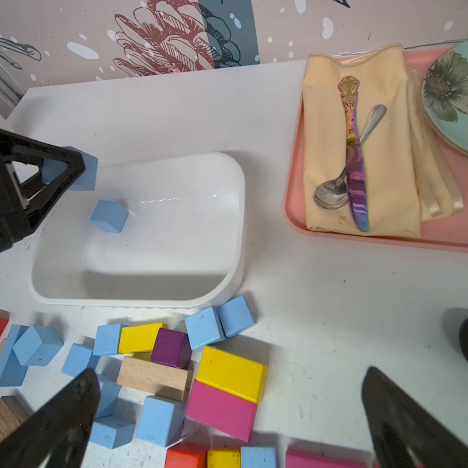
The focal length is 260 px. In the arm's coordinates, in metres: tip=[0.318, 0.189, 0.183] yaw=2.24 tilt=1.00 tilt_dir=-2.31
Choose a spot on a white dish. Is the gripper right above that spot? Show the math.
White dish: pixel (142, 302)
Spot straight below the gripper: (276, 389)
Error right in the picture ~ -0.110 m
Error up in the picture ~ 0.063 m
Picture right, in the arm's axes = (cos(yaw), sin(yaw)) = (cos(2.24), sin(2.24)) = (-0.620, 0.784)
Picture up, in the arm's axes = (-sin(yaw), cos(yaw)) = (-0.784, -0.620)
Move = error right * picture right + error up * picture up = -0.110 * (-0.620, 0.784) + 0.063 * (-0.784, -0.620) = (0.019, -0.125) m
Target = tip + move = (0.318, 0.189) + (0.019, -0.125) = (0.337, 0.064) m
Distance to move = sqrt(0.019**2 + (-0.125)**2) = 0.126 m
Lined up (within 0.02 m)? 0.126 >= 0.02, so no
